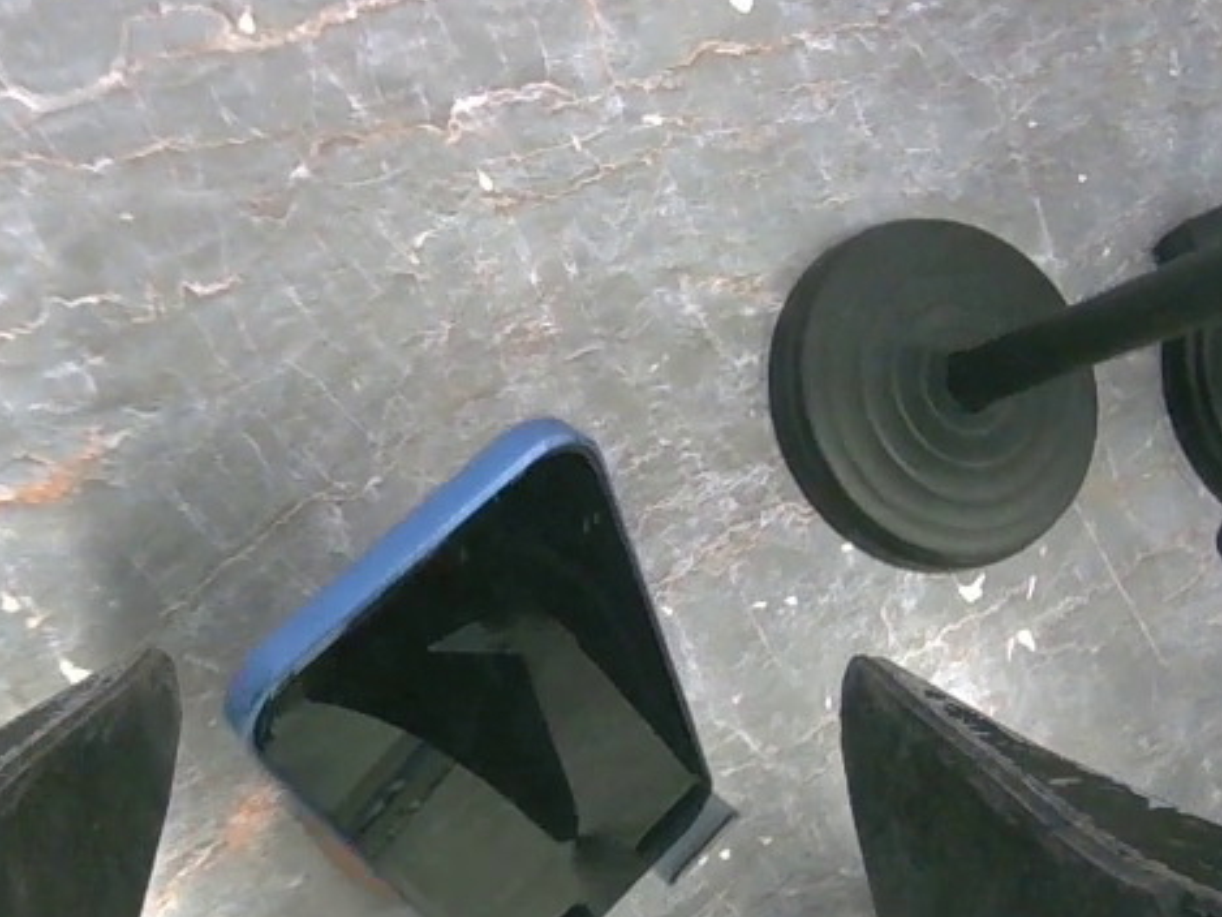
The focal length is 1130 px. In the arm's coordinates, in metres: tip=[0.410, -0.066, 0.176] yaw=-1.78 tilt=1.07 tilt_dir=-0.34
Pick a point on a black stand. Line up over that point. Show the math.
Black stand: pixel (936, 355)
Spot straight below the gripper: (373, 719)
Gap right in the picture: about 0.167 m
Gap up in the picture: about 0.110 m
Picture right, in the arm's axes = (cos(yaw), sin(yaw)) = (cos(-1.78), sin(-1.78)) = (-0.208, -0.978)
Picture up, in the arm's axes = (-sin(yaw), cos(yaw)) = (0.978, -0.208)
Move = gap right * picture right + gap up * picture up = 0.167 * (-0.208, -0.978) + 0.110 * (0.978, -0.208) = (0.073, -0.186) m
Goal = tip + move = (0.410, -0.066) + (0.073, -0.186) = (0.483, -0.252) m
Length of the move = sqrt(0.073^2 + (-0.186)^2) = 0.200 m
Lined up before moving (within 0.02 m)? 0.200 >= 0.02, so no
